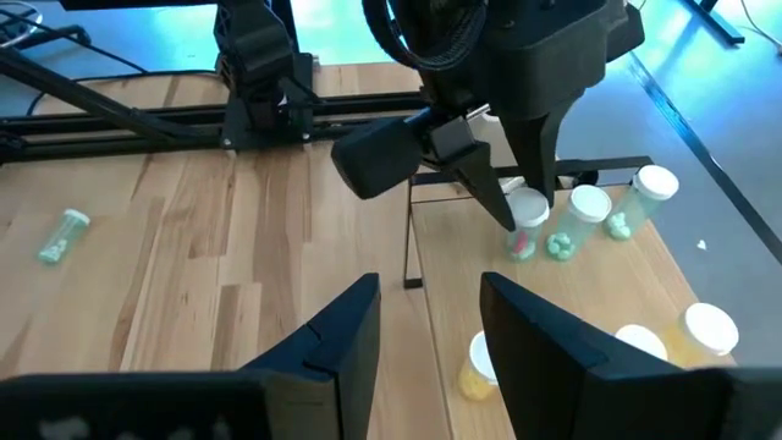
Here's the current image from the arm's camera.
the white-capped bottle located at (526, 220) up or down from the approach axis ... down
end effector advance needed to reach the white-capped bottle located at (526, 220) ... 6.1 in
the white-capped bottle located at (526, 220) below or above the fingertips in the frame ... above
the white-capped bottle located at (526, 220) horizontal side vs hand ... right
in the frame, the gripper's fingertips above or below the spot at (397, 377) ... above
